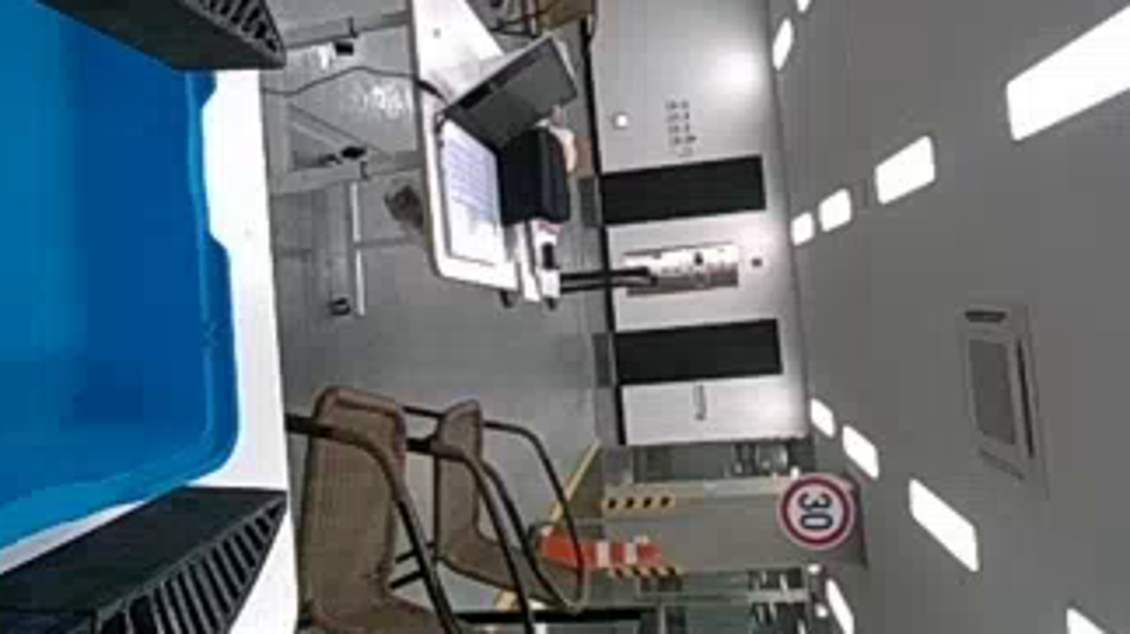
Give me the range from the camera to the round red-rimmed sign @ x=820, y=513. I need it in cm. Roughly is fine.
about 475cm
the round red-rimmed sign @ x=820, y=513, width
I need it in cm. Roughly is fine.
about 46cm
